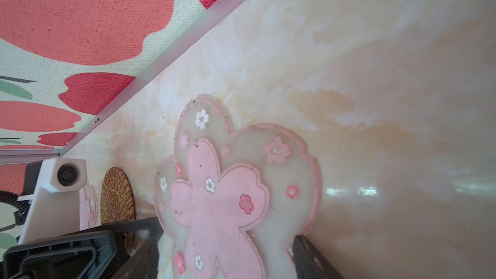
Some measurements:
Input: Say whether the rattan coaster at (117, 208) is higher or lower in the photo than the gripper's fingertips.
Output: higher
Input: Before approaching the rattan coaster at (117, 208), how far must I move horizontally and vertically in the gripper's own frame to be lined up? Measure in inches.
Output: left 5.3 inches, then down 3.8 inches
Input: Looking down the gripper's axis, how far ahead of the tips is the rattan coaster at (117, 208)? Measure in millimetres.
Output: 119 millimetres
